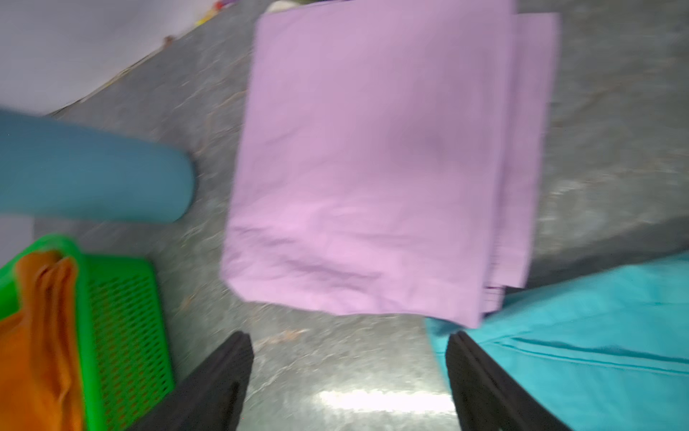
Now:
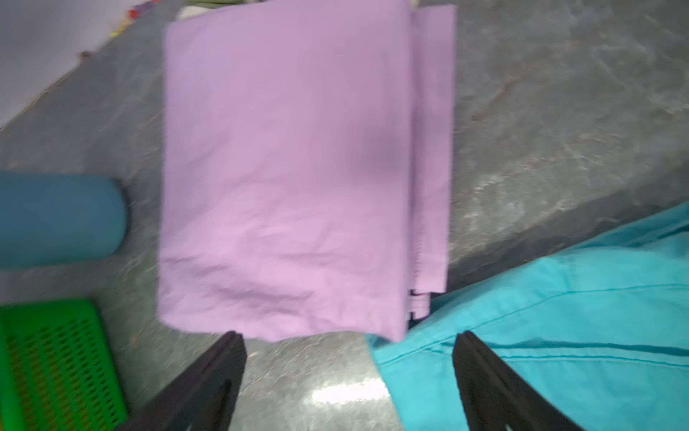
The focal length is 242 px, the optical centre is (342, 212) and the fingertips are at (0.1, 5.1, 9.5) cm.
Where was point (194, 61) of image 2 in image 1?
[286, 49]
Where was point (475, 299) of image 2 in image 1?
[551, 298]
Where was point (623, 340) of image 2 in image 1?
out of view
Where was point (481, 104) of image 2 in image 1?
[565, 112]
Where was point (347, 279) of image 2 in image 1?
[425, 262]
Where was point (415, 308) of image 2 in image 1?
[486, 301]
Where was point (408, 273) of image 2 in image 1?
[487, 264]
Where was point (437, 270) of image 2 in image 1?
[516, 265]
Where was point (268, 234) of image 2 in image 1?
[342, 214]
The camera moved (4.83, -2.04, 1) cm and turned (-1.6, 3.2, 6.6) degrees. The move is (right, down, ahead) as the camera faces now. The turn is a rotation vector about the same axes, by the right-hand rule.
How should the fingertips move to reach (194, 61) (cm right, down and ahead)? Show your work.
Same point in image 1: (286, 49)
Lens distortion: small
With the camera's turn undone = (286, 49) rotated by (1.6, -3.2, -6.6) degrees = (251, 45)
Shift in x = 251 - 194 = 57 px
Pixels from centre = 251 - 342 = -91 px
Depth = (focal length · move right - pixels from centre · move ahead) / shift = (242 · 4.83 - (-91) · 1) / 57 = (1168.86 - (-91)) / 57 = 1259.86 / 57 = 22.1 cm
Right of the camera ≈ -13.6 cm
Down from the camera ≈ -12.9 cm
Offset = (right, down, depth) - fingertips = (-13.6, -12.9, 22.1) - (0.1, 5.1, 9.5) = (-13.7, -18.0, 12.6) cm
Would the fingertips close on that exact spot? no
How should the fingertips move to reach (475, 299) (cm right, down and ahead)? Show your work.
Same point in image 1: (551, 298)
Lens distortion: small
With the camera's turn undone = (551, 298) rotated by (1.6, -3.2, -6.6) degrees = (534, 264)
Shift in x = 534 - 475 = 59 px
Pixels from centre = 534 - 342 = 192 px
Depth = (focal length · move right - pixels from centre · move ahead) / shift = (242 · 4.83 - 192 · 1) / 59 = (1168.86 - 192) / 59 = 976.86 / 59 = 16.6 cm
Right of the camera ≈ 9.1 cm
Down from the camera ≈ 5.5 cm
Offset = (right, down, depth) - fingertips = (9.1, 5.5, 16.6) - (0.1, 5.1, 9.5) = (9.0, 0.4, 7.1) cm
Would the fingertips close on that exact spot? no
